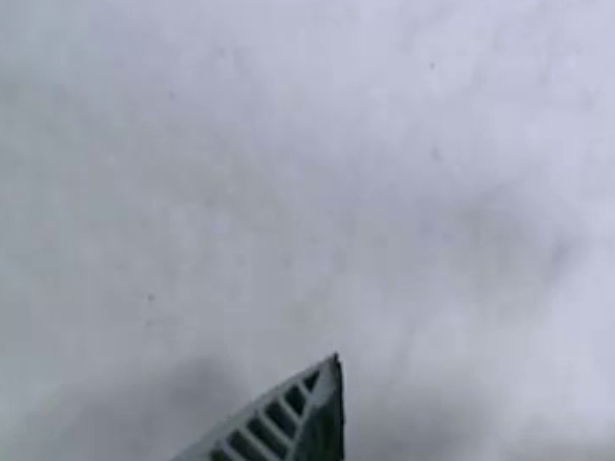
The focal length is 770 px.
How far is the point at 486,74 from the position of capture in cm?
13.3

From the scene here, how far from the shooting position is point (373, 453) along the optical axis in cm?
13.5

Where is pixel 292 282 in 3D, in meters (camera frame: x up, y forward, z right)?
(-0.009, 0.131, -0.002)

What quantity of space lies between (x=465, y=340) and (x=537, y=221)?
25mm

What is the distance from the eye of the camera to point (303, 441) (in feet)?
0.35

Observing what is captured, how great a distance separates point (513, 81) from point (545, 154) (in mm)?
14

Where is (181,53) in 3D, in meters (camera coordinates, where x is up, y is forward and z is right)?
(0.028, 0.125, -0.020)

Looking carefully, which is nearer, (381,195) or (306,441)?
(306,441)

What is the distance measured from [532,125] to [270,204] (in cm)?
4.9

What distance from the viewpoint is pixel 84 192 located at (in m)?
0.12

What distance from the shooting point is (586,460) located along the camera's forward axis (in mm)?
144

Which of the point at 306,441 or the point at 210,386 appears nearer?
the point at 306,441

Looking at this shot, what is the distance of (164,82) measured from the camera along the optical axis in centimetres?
12.5

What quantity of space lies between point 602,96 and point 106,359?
0.317 ft

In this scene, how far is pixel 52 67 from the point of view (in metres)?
0.12

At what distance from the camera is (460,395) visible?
138mm

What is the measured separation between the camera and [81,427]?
0.417 feet

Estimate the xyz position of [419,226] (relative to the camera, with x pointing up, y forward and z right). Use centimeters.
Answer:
(0.1, 13.4, 1.9)

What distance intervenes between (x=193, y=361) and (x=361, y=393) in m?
0.03

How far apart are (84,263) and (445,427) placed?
68mm
